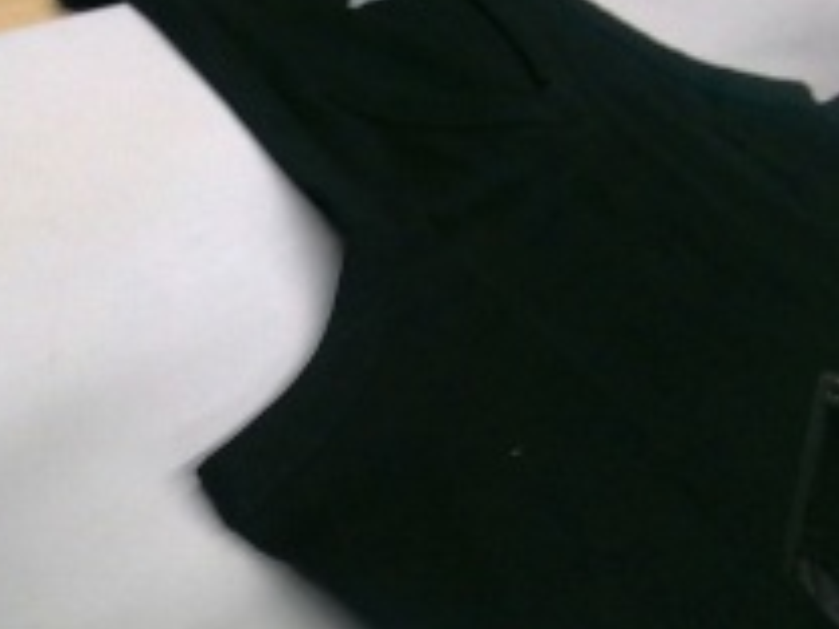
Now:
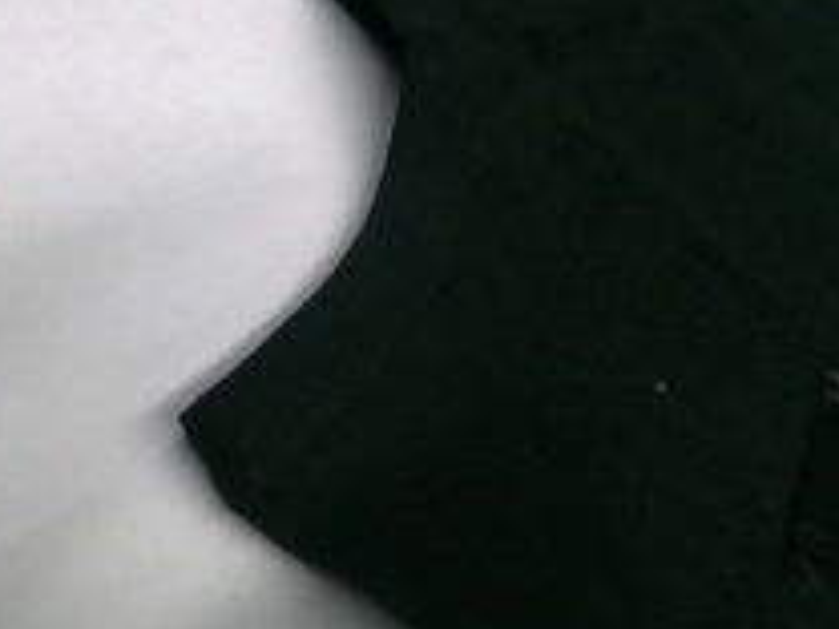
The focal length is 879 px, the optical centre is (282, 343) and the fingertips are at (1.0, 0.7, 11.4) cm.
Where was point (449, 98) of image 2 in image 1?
[377, 265]
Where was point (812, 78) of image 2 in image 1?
[656, 235]
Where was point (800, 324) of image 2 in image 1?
[625, 409]
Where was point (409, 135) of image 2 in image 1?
[349, 289]
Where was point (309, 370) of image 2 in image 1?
[278, 440]
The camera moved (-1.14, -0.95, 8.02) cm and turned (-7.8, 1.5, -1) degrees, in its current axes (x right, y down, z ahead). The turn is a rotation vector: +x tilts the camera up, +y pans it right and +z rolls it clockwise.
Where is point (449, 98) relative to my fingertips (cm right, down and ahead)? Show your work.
Match in image 1: (377, 265)
Lens distortion: small
With the camera's turn undone = (377, 265) rotated by (7.8, -1.5, 1) degrees = (358, 144)
Parallax in x = 358 - 449 = -91 px
Pixels from centre = 358 - 282 = 76 px
Depth = (focal length * move right - pixels from centre * move ahead) / parallax = (879 * (-1.14) - 76 * 8.02) / (-91) = (-1002.06 - 609.52) / (-91) = -1611.58 / (-91) = 17.7 cm
Right of the camera = (x - centre x) * depth / focal length = (449 - 282) * 17.7 / 879 = 3.4 cm
Down from the camera = (y - centre y) * depth / focal length = (98 - 343) * 17.7 / 879 = -4.9 cm
From the fingertips = (right, down, depth) - fingertips = (3.4, -4.9, 17.7) - (1.0, 0.7, 11.4) = (2.4, -5.6, 6.3) cm
Between the fingers? no
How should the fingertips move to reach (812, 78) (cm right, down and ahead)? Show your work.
Match in image 1: (656, 235)
Lens distortion: small
With the camera's turn undone = (656, 235) rotated by (7.8, -1.5, 1) degrees = (641, 119)
Parallax in x = 641 - 812 = -171 px
Pixels from centre = 641 - 282 = 359 px
Depth = (focal length * move right - pixels from centre * move ahead) / parallax = (879 * (-1.14) - 359 * 8.02) / (-171) = (-1002.06 - 2879.18) / (-171) = -3881.24 / (-171) = 22.7 cm
Right of the camera = (x - centre x) * depth / focal length = (812 - 282) * 22.7 / 879 = 13.7 cm
Down from the camera = (y - centre y) * depth / focal length = (78 - 343) * 22.7 / 879 = -6.8 cm
From the fingertips = (right, down, depth) - fingertips = (13.7, -6.8, 22.7) - (1.0, 0.7, 11.4) = (12.7, -7.5, 11.3) cm
Between the fingers? no
